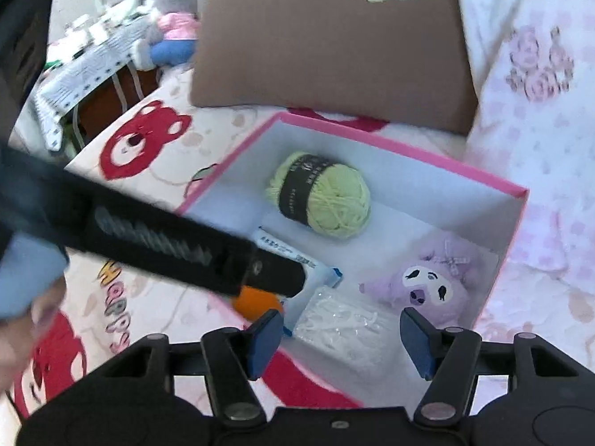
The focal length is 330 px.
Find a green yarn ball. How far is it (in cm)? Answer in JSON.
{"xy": [325, 201], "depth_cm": 32.7}
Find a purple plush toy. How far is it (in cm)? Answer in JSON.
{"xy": [432, 285], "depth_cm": 27.7}
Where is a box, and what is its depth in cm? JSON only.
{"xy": [499, 187], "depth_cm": 24.8}
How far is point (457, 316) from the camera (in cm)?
26.9
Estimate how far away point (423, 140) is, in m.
0.42
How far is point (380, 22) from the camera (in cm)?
33.6
